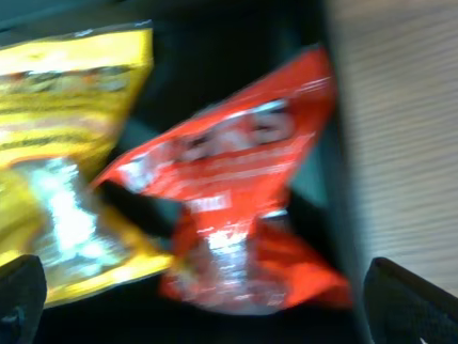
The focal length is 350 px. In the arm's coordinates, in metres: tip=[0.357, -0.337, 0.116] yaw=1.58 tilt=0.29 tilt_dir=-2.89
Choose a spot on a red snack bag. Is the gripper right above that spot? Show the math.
Red snack bag: at (218, 163)
Going straight down, the gripper lands at: (208, 208)
Error right in the image ≈ 0.004 m
Error up in the image ≈ 0.020 m
Image right, in the arm's axes = (cos(yaw), sin(yaw)) = (cos(1.58), sin(1.58)) = (-0.009, 1.000)
Image up, in the arm's axes = (-sin(yaw), cos(yaw)) = (-1.000, -0.009)
Move = error right × image right + error up × image up = 0.004 × (-0.009, 1.000) + 0.020 × (-1.000, -0.009) = (-0.020, 0.004) m
Goal = tip + move = (0.357, -0.337) + (-0.020, 0.004) = (0.337, -0.333) m
Distance to move = √((-0.020)² + 0.004²) = 0.02040 m
Lined up (within 0.02 m)? 0.02040 ≥ 0.02, so no
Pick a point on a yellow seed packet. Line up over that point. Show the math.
Yellow seed packet: at (29, 102)
Going straight down, the gripper lands at: (208, 208)
Error right in the image ≈ -0.085 m
Error up in the image ≈ 0.045 m
Image right, in the arm's axes = (cos(yaw), sin(yaw)) = (cos(1.58), sin(1.58)) = (-0.009, 1.000)
Image up, in the arm's axes = (-sin(yaw), cos(yaw)) = (-1.000, -0.009)
Move = error right × image right + error up × image up = -0.085 × (-0.009, 1.000) + 0.045 × (-1.000, -0.009) = (-0.044, -0.085) m
Goal = tip + move = (0.357, -0.337) + (-0.044, -0.085) = (0.313, -0.422) m
Distance to move = √((-0.044)² + (-0.085)²) = 0.096 m
Lined up before the move (within 0.02 m)? 0.096 ≥ 0.02, so no
